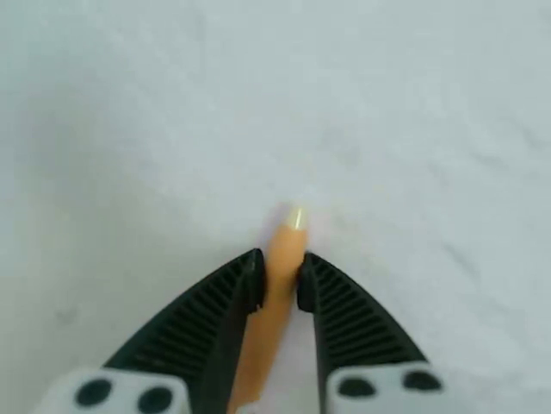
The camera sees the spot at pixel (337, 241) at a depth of 5.6 inches.
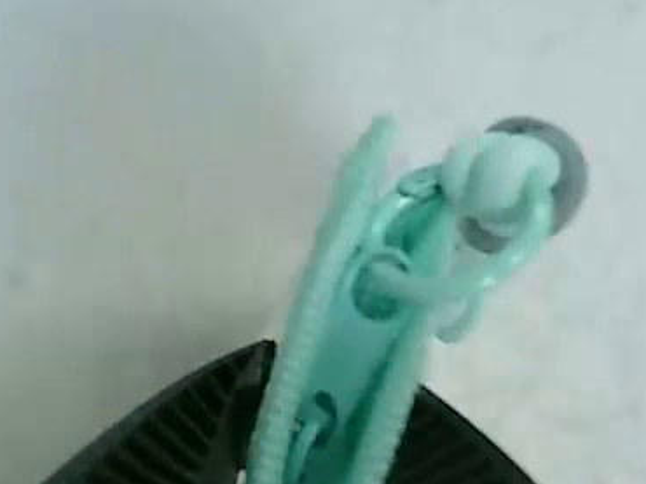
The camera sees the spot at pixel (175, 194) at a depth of 12.1 inches.
